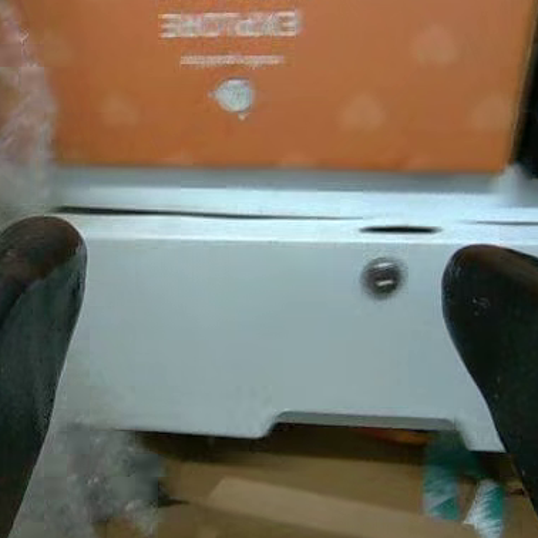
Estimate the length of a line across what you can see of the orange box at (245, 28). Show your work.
Physical span ≈ 24.5 cm
Endpoints: (24, 28), (534, 28)
Span in pixels = 534 − 24 = 510 px
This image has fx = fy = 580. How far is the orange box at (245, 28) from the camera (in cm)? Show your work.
Depth = focal length × physical span / span in pixels = 580 × 24.5 / 510 = 27.9 cm
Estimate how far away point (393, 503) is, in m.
0.457
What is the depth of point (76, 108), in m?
0.310
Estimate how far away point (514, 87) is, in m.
0.272
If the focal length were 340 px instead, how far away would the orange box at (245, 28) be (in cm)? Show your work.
Depth = focal length × physical span / span in pixels = 340 × 24.5 / 510 = 16.3 cm
